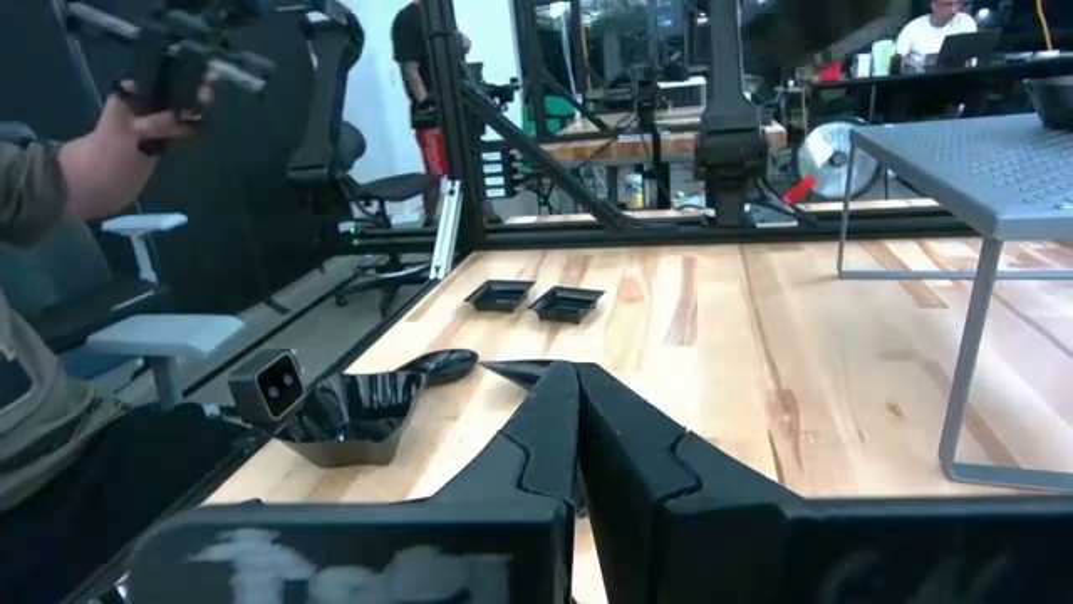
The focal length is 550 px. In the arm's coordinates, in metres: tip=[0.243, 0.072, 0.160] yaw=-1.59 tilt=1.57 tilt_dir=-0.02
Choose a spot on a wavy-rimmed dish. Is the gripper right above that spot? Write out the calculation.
Wavy-rimmed dish: pixel (361, 411)
Going straight down, the gripper lands: below the image
Offset right in the image ≈ -0.175 m
Offset up in the image ≈ 0.279 m
Image right, in the arm's axes = (cos(yaw), sin(yaw)) = (cos(-1.59), sin(-1.59)) = (-0.019, -1.000)
Image up, in the arm's axes = (-sin(yaw), cos(yaw)) = (1.000, -0.019)
Move = offset right · image right + offset up · image up = -0.175 · (-0.019, -1.000) + 0.279 · (1.000, -0.019) = (0.282, 0.170) m
Target = tip + move = (0.243, 0.072) + (0.282, 0.170) = (0.525, 0.242) m
Length of the move = √(0.282² + 0.170²) = 0.329 m
Lined up (within 0.02 m)? 0.329 ≥ 0.02, so no
